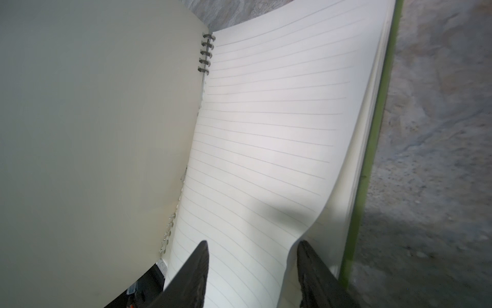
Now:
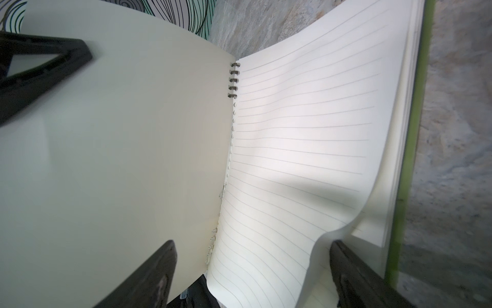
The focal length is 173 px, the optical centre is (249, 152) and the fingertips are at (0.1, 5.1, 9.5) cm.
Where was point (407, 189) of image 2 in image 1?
[369, 166]
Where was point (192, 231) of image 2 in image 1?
[148, 216]
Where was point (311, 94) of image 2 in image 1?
[286, 80]
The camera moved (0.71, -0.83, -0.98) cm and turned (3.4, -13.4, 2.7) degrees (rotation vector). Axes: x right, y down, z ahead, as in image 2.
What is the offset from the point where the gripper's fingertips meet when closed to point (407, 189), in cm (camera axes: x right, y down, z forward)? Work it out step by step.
Same point in image 1: (369, 166)
Lens distortion: small
Corrected for the turn = (369, 166) rotated by (-3.4, 13.4, -2.7) degrees = (444, 173)
Disparity in x = 444 - 407 = 37 px
Pixels from centre = 444 - 249 = 195 px
Depth = (focal length · move right - pixels from centre · move ahead) / disparity = (173 · 0.71 - 195 · (-0.98)) / 37 = (122.83 - (-191.1)) / 37 = 313.93 / 37 = 8.5 cm
Right of the camera = (x - centre x) · depth / focal length = (407 - 249) · 8.5 / 173 = 7.8 cm
Down from the camera = (y - centre y) · depth / focal length = (189 - 152) · 8.5 / 173 = 1.8 cm
From the fingertips = (right, down, depth) - fingertips = (7.8, 1.8, 8.5) - (0.1, 5.1, 9.5) = (7.7, -3.3, -1.0) cm
Between the fingers? no
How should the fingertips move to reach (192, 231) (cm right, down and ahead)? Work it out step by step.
Same point in image 1: (148, 216)
Lens distortion: small
Corrected for the turn = (148, 216) rotated by (-3.4, 13.4, -2.7) degrees = (198, 225)
Disparity in x = 198 - 192 = 6 px, too small to triangulate
Depth by eye ≈ 20.0 cm
Right of the camera ≈ -6.7 cm
Down from the camera ≈ 8.5 cm
From the fingertips = (right, down, depth) - fingertips = (-6.7, 8.5, 20.0) - (0.1, 5.1, 9.5) = (-6.8, 3.4, 10.5) cm
Between the fingers? no
